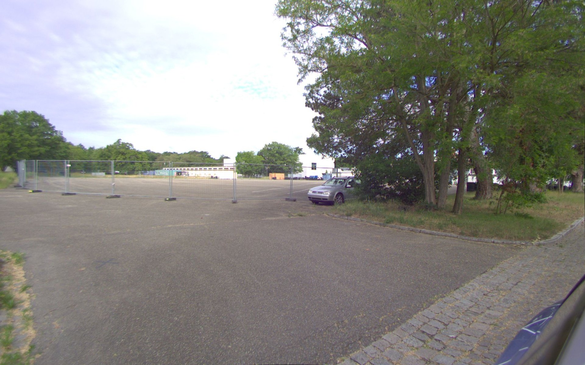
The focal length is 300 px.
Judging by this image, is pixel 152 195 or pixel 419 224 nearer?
pixel 419 224

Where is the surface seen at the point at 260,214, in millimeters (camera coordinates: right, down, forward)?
(-1046, 1290, 11309)

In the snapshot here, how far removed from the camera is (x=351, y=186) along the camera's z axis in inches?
539

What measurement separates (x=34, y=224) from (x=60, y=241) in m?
2.73

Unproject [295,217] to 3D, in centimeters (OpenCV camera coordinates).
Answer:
(25, 135, 1103)

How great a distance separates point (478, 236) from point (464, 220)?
47.3 inches

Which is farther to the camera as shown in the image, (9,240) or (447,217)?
(447,217)

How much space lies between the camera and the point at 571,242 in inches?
312

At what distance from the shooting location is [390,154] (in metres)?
12.7

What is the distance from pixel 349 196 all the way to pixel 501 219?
579 centimetres

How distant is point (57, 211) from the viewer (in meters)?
10.7

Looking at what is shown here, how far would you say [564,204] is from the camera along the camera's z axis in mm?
15468

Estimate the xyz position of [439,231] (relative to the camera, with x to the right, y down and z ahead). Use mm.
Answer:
(4191, 1418, 8405)

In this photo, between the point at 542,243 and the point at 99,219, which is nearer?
the point at 542,243

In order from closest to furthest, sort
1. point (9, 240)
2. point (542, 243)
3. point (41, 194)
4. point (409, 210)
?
point (9, 240), point (542, 243), point (409, 210), point (41, 194)

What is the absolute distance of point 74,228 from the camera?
7.88 m

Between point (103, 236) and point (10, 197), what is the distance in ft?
44.3

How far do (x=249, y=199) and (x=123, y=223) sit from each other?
343 inches

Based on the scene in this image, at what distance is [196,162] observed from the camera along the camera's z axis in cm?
1570

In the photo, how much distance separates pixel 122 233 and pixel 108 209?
17.6 ft

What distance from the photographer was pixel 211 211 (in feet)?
38.9

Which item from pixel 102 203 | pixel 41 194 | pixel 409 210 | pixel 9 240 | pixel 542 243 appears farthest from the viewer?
pixel 41 194

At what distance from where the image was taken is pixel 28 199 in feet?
49.1
